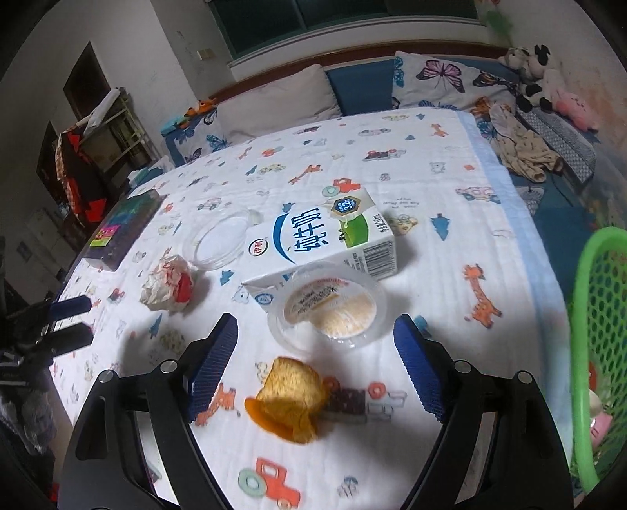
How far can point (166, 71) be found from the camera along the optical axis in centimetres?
104.8

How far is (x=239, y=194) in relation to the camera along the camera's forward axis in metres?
0.340

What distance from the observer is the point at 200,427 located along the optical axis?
13.5cm

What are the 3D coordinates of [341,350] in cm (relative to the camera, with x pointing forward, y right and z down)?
(15.2, 1.7, 6.4)

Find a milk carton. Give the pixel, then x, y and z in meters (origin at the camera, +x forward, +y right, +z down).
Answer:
[319,245], at (0.158, 0.003, -0.005)

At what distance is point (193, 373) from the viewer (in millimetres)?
69

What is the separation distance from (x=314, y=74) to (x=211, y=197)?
35.10 inches

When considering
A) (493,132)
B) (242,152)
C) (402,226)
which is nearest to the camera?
(402,226)

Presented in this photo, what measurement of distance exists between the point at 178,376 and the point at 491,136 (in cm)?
105.0

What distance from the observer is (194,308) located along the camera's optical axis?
21.7cm

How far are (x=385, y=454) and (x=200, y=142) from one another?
4.968 feet

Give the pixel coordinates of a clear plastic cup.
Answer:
[327,308]

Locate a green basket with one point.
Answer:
(600, 353)

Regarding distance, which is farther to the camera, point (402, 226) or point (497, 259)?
point (402, 226)

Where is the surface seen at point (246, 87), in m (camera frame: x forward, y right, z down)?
(1.274, -0.457, -1.096)

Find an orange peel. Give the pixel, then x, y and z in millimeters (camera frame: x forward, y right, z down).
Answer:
(288, 400), at (118, -15, 83)

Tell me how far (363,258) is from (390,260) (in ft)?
0.072

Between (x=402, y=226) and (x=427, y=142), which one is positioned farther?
(x=427, y=142)

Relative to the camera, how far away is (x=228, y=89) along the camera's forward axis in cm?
130.8

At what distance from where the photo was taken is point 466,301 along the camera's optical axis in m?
0.143

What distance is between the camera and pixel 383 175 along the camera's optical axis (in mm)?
264
